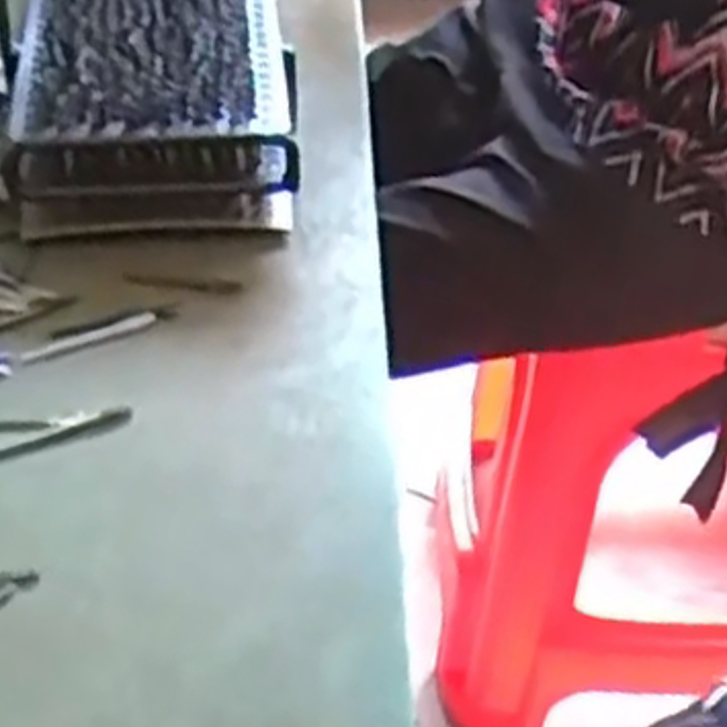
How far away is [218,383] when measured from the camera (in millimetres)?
698

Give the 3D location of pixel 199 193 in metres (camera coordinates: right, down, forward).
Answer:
(-0.089, -0.093, 0.772)

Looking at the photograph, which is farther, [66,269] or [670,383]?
[670,383]

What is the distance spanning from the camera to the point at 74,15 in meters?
0.814

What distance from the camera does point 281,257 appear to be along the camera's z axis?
2.543 ft

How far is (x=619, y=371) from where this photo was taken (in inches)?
38.71

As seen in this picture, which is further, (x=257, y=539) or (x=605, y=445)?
(x=605, y=445)

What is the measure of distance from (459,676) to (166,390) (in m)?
0.676

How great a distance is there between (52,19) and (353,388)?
0.296m

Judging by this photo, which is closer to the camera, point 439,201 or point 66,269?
point 66,269

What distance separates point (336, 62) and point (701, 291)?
0.943 ft

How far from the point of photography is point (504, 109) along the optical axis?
99.9cm

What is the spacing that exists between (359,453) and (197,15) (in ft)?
0.995

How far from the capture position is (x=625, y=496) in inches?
58.70

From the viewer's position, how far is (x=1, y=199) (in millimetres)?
811

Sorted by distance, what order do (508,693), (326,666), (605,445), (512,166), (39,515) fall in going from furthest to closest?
(508,693)
(605,445)
(512,166)
(39,515)
(326,666)

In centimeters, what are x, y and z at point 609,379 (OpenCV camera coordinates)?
(17.8, 1.2, 99.0)

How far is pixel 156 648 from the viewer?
571mm

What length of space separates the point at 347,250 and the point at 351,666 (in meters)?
0.290

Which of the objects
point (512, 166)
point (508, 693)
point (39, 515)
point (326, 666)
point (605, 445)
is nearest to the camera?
point (326, 666)

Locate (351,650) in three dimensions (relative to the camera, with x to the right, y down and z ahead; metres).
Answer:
(-0.005, 0.117, 0.567)

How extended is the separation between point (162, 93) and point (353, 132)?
5.63 inches

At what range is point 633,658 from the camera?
1150 mm
